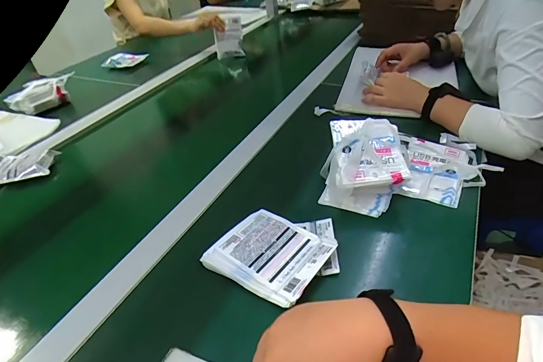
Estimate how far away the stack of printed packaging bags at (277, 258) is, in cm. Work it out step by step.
Edge pixels: (200, 261), (337, 243)
Physical size ≈ 18.9 cm
Size in pixels = √((337 − 200)² + (261 − 243)²) = 138 px
Focal length ≈ 350 px
Depth = focal length × physical size / size in pixels = 350 × 18.9 / 138 = 47.9 cm
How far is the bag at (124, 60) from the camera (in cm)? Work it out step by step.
Edge pixels: (100, 65), (149, 54)
Physical size ≈ 16.6 cm
Size in pixels = √((149 − 100)² + (65 − 54)²) = 50 px
Depth = focal length × physical size / size in pixels = 350 × 16.6 / 50 = 116.2 cm
